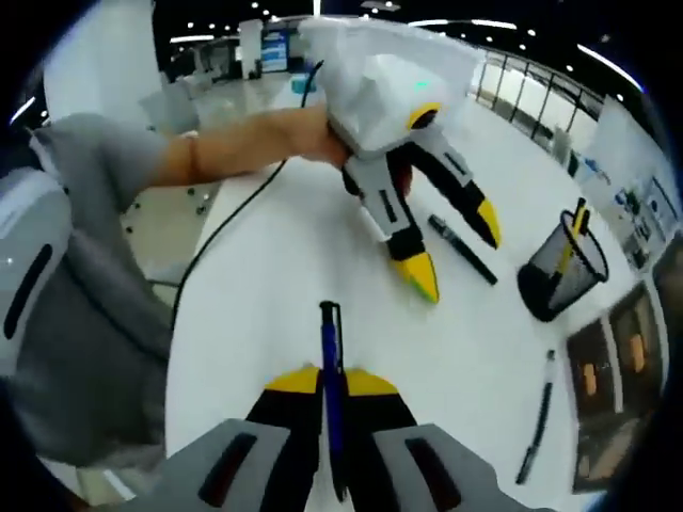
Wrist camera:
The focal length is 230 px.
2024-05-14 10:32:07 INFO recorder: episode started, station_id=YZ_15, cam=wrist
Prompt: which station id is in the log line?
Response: The station id is YZ_15.

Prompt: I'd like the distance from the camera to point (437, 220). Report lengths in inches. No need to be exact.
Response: ~9 in.

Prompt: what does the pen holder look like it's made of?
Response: It looks like black metal mesh.

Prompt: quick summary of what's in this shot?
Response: A gripper with yellow-tipped jaws holds a blue pen over a white table, with a second hand-held gripper, loose pens and a mesh pen cup nearby.

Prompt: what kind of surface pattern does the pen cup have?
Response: fine dark mesh

